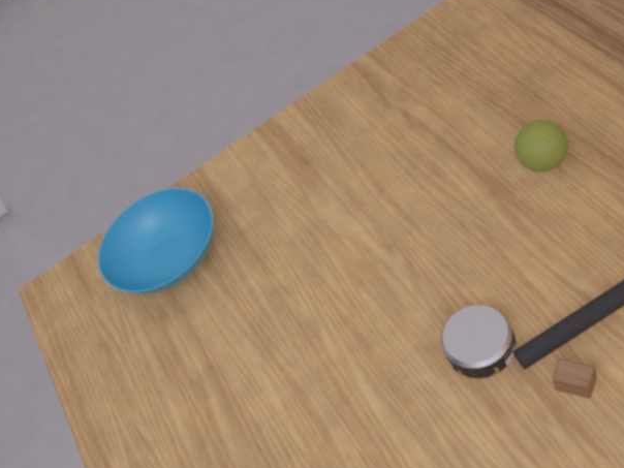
closer to camera (the block at (574, 378) vs the spot at (179, 173)) ... The block at (574, 378)
the bowl at (156, 242) distance to camera ... 1.36 m
nearest pick (the can at (478, 341), the spot at (115, 267)) ... The can at (478, 341)
